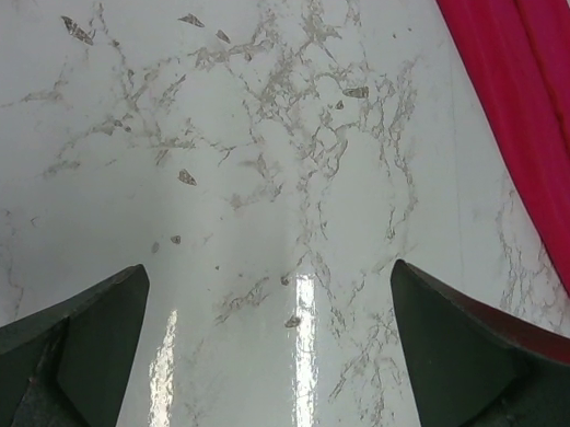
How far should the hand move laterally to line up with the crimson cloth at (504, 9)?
22.5 centimetres right
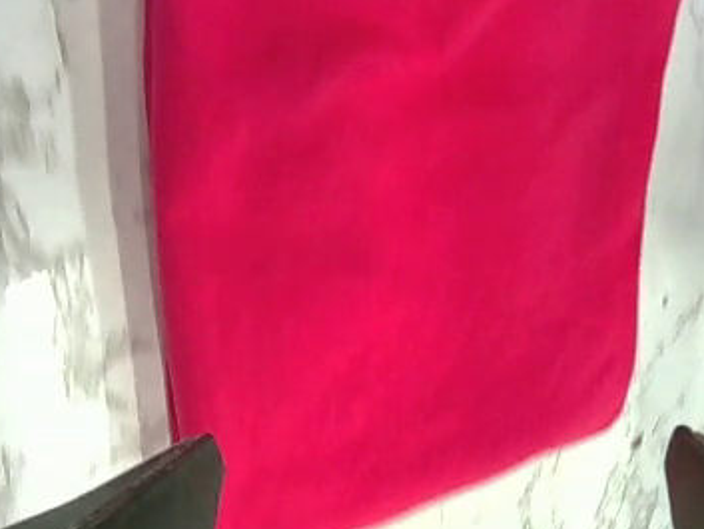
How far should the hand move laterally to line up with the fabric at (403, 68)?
1.3 centimetres left
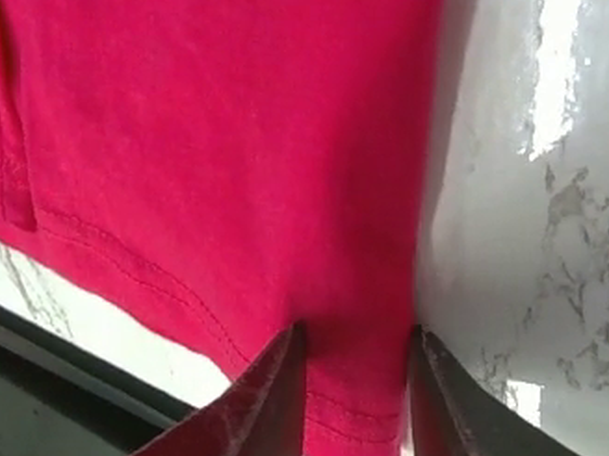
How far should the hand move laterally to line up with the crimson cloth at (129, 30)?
4.9 centimetres left
